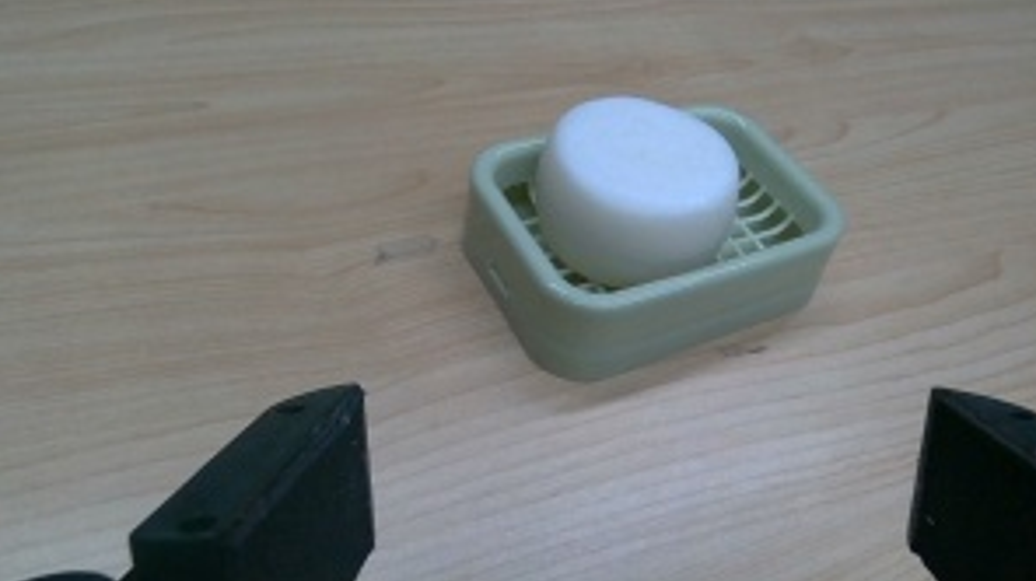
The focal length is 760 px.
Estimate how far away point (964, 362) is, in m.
0.283
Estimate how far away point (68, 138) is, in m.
0.279
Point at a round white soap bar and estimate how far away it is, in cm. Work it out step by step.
Location: (638, 169)
Edges: (537, 192), (736, 192)
Apparent span = 736 - 537 = 199 px
Physical span ≈ 6.3 cm
Distance from the camera = focal length · physical span / apparent span = 760 · 6.3 / 199 = 24.1 cm
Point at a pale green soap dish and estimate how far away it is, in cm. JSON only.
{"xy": [593, 330], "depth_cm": 23.1}
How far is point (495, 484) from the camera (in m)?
0.222
